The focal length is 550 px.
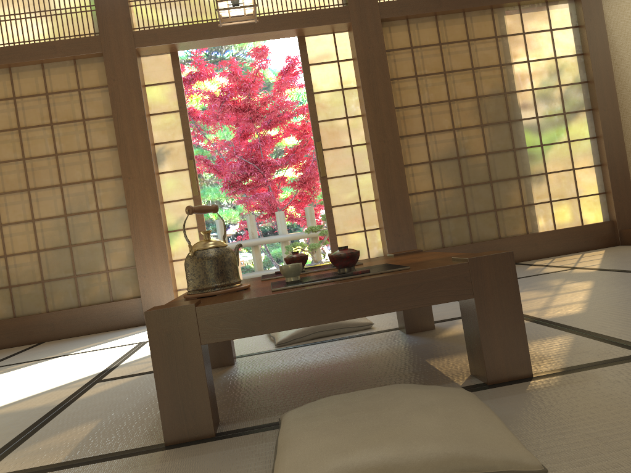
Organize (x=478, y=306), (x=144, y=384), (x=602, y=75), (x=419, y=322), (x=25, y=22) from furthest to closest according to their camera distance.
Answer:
(x=602, y=75)
(x=25, y=22)
(x=419, y=322)
(x=144, y=384)
(x=478, y=306)

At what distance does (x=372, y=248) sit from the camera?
15.7ft

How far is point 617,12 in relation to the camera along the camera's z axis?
4881 mm

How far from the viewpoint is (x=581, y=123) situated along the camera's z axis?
4850 millimetres

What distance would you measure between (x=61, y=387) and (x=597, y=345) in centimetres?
212

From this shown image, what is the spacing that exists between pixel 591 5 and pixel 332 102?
95.1 inches

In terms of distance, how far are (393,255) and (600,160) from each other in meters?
3.41

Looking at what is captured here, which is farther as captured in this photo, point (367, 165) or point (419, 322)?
point (367, 165)

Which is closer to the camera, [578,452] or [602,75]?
[578,452]

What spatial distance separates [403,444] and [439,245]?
151 inches

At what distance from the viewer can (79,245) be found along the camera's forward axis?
4.44m

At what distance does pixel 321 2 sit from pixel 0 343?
3.82m

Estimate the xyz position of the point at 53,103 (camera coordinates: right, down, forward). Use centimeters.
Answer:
(-212, -108, 444)

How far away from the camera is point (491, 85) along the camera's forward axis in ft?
15.7

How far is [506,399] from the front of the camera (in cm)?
136

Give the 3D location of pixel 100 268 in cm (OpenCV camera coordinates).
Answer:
(-175, 26, 445)

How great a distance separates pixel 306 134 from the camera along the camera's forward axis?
8.26m

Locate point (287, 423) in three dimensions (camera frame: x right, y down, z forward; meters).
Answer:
(-0.06, 0.41, 1.18)

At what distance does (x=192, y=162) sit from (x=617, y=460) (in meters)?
4.08

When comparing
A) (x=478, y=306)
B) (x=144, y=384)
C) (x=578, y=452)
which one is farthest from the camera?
(x=144, y=384)

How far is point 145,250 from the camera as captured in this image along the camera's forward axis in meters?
4.40

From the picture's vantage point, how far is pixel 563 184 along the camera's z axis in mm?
4823

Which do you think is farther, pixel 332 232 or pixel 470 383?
pixel 332 232
